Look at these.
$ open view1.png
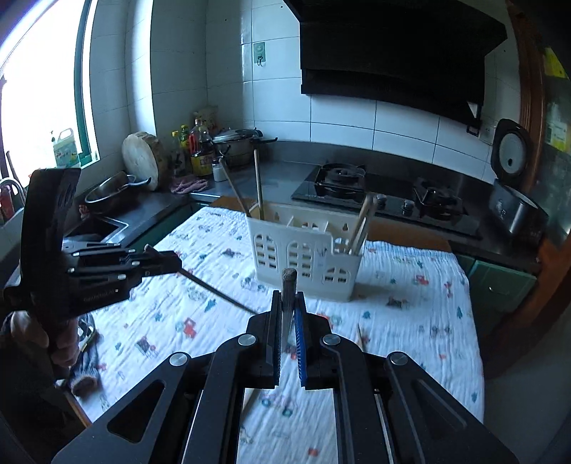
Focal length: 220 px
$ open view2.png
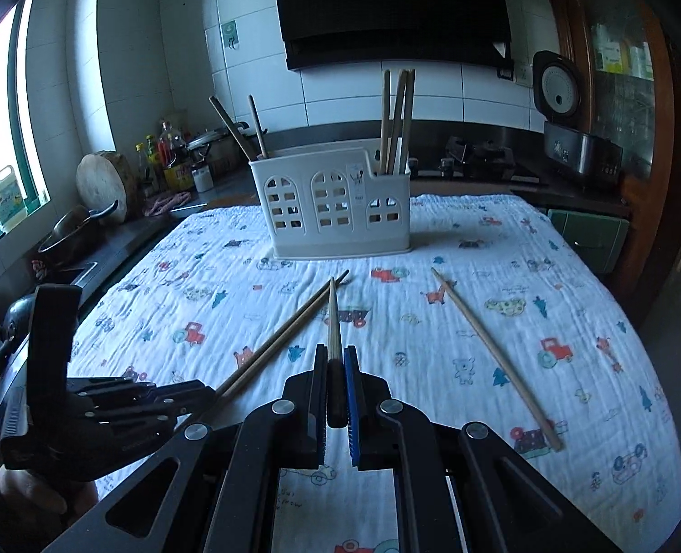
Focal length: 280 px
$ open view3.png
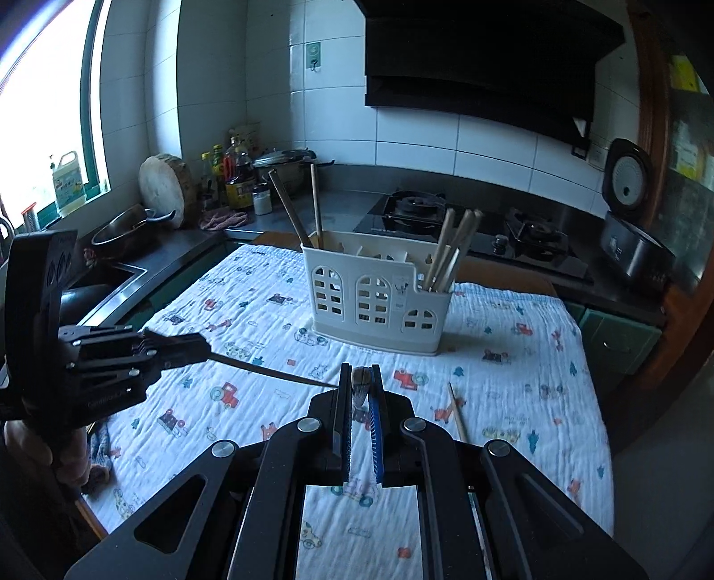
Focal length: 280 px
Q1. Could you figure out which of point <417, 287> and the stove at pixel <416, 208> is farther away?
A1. Of point <417, 287> and the stove at pixel <416, 208>, the more distant from the viewpoint is the stove at pixel <416, 208>.

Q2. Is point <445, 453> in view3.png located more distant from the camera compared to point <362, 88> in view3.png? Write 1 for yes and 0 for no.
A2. 0

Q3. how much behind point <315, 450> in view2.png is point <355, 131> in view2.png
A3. With point <315, 450> in view2.png set to zero depth, point <355, 131> in view2.png sits at 98.8 cm.

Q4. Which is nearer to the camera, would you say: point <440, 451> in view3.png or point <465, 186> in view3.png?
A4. Of point <440, 451> in view3.png and point <465, 186> in view3.png, the lower depth value goes to point <440, 451> in view3.png.

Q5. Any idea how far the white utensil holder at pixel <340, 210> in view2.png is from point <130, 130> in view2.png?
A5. A straight line from the white utensil holder at pixel <340, 210> in view2.png to point <130, 130> in view2.png would be 108.9 cm long.

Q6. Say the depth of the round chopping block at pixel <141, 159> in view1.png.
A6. The round chopping block at pixel <141, 159> in view1.png lies at roughly 79.3 cm from the camera.

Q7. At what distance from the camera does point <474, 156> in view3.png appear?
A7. The image puts point <474, 156> in view3.png at a depth of 91.1 cm.

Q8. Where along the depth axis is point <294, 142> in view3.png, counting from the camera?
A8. The distance between the lens and point <294, 142> in view3.png is 109.8 cm.

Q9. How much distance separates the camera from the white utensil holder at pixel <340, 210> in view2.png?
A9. The estimated depth of the white utensil holder at pixel <340, 210> in view2.png from the camera is 33.8 cm.

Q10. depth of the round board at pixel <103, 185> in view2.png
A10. Along the camera's viewing axis, the round board at pixel <103, 185> in view2.png is 66.9 cm out.

